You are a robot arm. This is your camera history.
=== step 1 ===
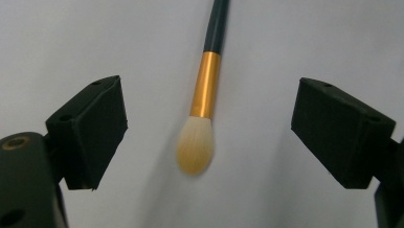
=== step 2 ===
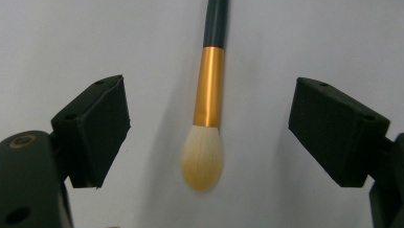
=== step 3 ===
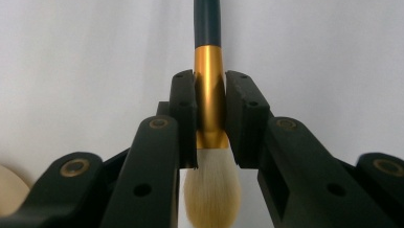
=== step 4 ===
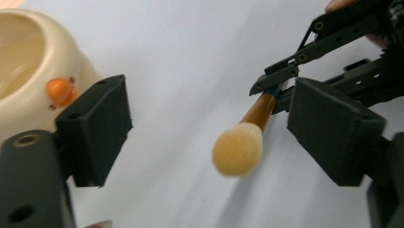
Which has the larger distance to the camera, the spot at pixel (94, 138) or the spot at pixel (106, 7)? spot at pixel (106, 7)
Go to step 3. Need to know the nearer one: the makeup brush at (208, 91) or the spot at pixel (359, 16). makeup brush at (208, 91)
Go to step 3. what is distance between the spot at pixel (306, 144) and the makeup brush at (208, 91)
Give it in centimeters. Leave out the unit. 4.7
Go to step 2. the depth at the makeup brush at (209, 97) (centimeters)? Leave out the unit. 13.1
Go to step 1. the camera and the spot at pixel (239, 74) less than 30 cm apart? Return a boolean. true
